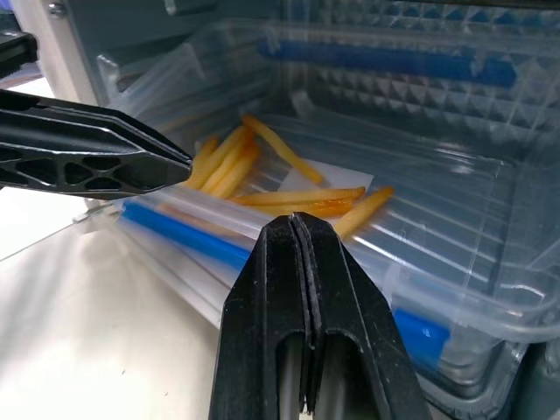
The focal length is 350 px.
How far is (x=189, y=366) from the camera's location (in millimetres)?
195

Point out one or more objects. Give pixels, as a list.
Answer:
- clear food container [421, 220]

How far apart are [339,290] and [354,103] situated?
0.926 ft

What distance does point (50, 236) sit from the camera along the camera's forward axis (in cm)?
28.2

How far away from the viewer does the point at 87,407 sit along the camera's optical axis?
0.601 ft

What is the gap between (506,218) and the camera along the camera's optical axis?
0.699ft

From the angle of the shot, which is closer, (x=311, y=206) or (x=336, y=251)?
(x=336, y=251)

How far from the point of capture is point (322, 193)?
0.746 feet

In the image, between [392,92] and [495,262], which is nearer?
[495,262]

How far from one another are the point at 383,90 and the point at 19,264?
0.336m

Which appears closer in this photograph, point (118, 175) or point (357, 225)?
point (118, 175)

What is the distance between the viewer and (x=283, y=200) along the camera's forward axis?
224mm

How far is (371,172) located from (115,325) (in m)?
0.207

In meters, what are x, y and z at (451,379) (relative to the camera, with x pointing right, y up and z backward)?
(0.063, -0.061, -0.121)

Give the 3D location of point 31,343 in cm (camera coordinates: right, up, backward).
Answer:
(-15.7, -8.7, -22.0)

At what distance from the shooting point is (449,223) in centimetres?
21.4

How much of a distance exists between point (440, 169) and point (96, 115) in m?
0.231

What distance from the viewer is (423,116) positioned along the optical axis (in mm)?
284
